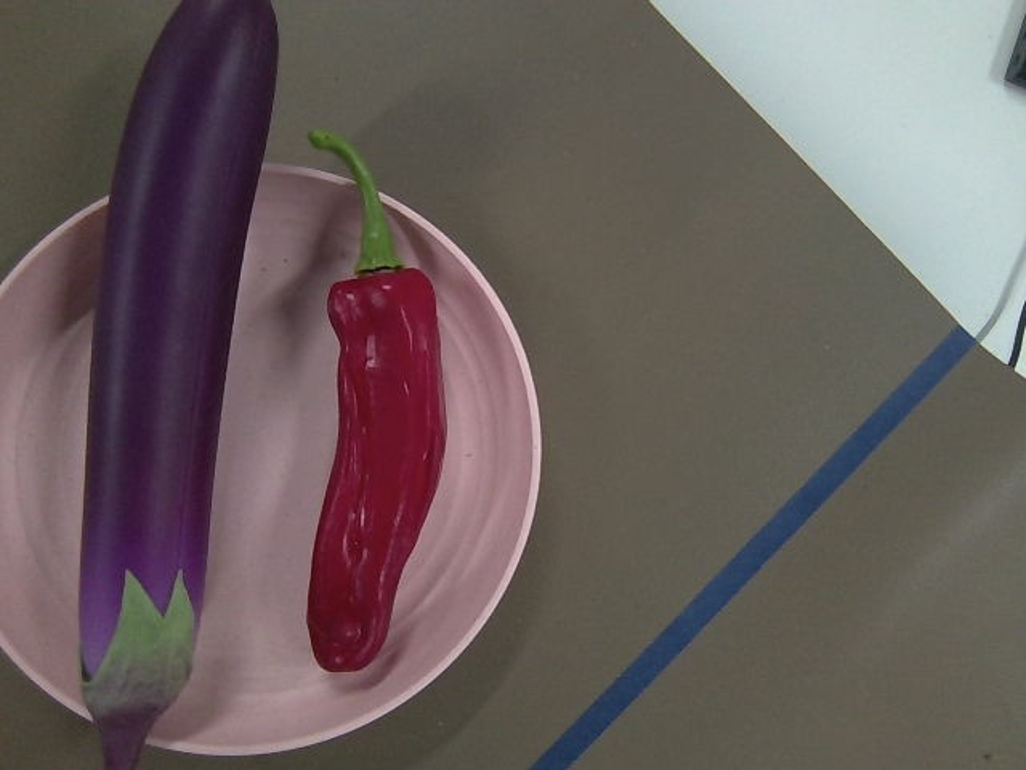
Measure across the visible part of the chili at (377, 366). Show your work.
Physical size: about 15.3 cm
Opposite edges: (377, 655), (378, 198)
Size in the image = sqrt((378 - 377)^2 + (655 - 198)^2) = 457 px
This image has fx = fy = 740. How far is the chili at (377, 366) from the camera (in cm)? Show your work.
Depth = focal length * physical size / size in the image = 740 * 15.3 / 457 = 24.8 cm
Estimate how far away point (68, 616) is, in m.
0.252
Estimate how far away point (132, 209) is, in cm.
21.8
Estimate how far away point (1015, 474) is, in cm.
29.5
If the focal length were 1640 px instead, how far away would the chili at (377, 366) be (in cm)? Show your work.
Depth = focal length * physical size / size in the image = 1640 * 15.3 / 457 = 54.9 cm
